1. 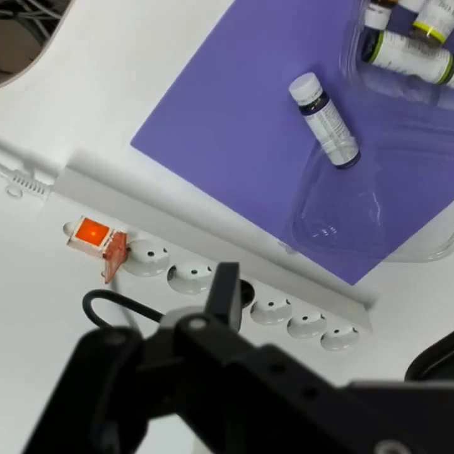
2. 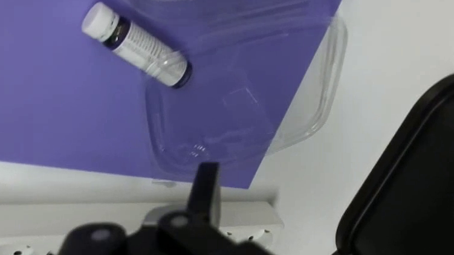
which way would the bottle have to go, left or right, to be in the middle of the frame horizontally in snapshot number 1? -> left
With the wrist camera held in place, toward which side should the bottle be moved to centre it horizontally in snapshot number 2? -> right
